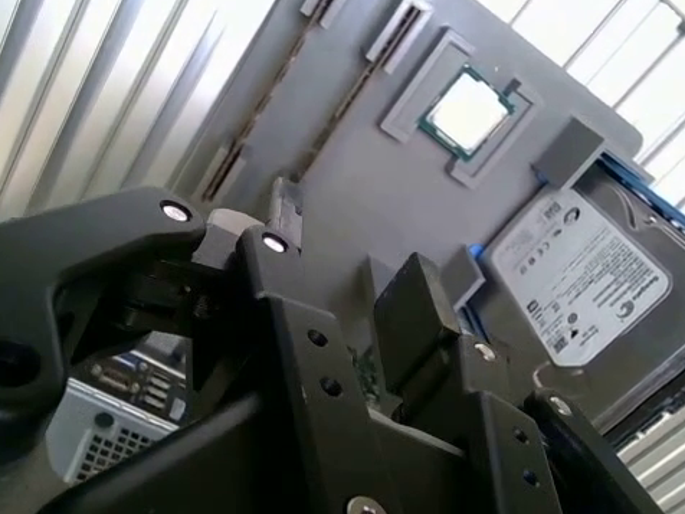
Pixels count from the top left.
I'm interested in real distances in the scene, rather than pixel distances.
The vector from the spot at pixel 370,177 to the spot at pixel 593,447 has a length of 230 mm.
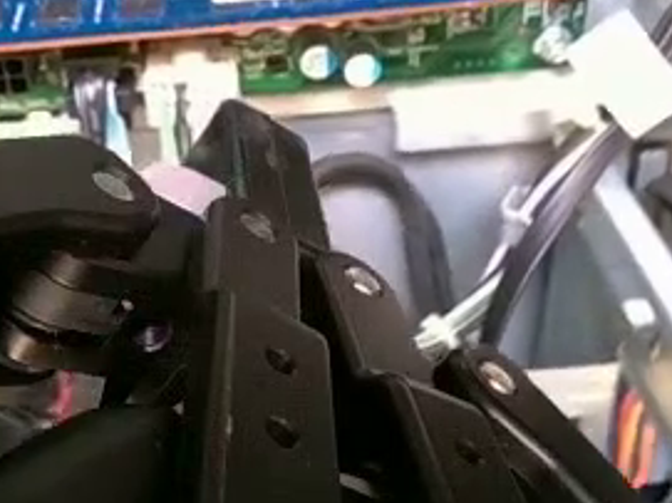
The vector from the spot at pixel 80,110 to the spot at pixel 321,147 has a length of 68 mm.
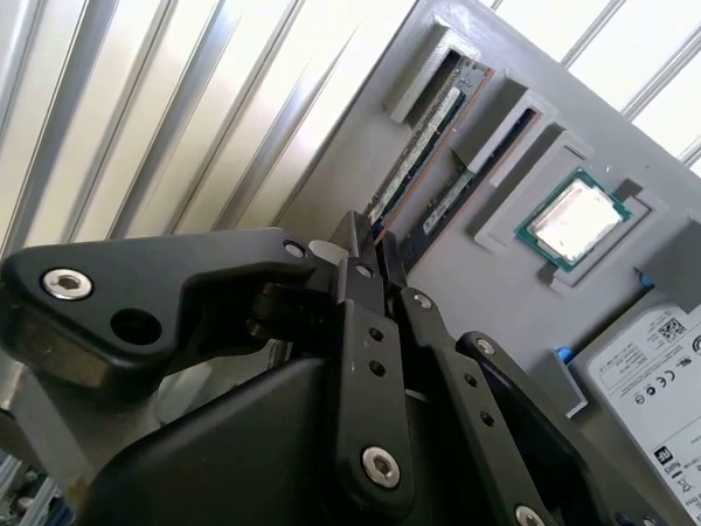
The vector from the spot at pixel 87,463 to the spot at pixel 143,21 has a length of 172 mm.
